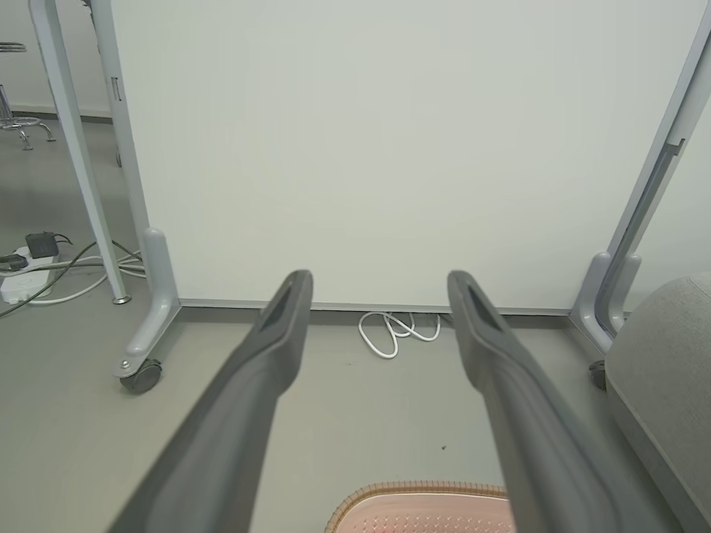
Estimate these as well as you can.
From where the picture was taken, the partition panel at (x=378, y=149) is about 0.643 meters away.
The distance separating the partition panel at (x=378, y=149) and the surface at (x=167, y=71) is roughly 0.360 meters.
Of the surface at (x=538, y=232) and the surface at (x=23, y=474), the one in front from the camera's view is the surface at (x=23, y=474).
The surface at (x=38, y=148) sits 1.962 meters from the camera.
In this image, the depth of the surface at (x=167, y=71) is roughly 0.586 meters.
